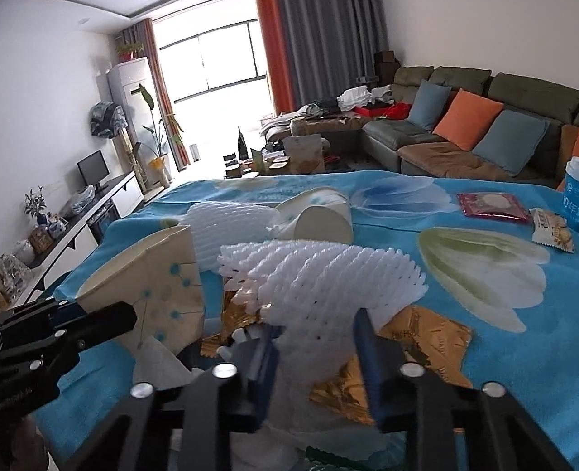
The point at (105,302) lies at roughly 12.4 cm from the camera.
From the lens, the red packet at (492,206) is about 22.8 cm away.
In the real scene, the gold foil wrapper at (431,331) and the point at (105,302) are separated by 17.4 cm, point to point.
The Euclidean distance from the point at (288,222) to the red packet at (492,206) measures 20.8 cm.
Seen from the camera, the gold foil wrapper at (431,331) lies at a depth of 12.4 cm.
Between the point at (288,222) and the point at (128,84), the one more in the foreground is the point at (288,222).
